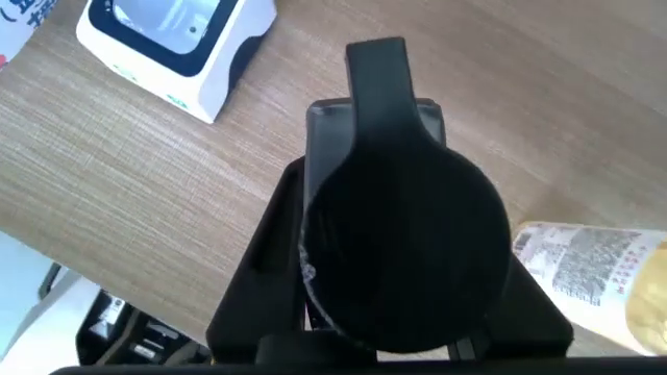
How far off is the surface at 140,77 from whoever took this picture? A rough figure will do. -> 236 mm
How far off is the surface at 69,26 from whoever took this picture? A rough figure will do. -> 273 mm
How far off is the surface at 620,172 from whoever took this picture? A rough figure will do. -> 282 mm
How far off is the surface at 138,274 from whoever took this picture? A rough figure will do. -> 257 mm
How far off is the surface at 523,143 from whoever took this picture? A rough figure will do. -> 281 mm
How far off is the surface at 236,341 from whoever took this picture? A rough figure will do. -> 69 mm
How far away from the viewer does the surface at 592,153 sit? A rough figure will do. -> 283 mm
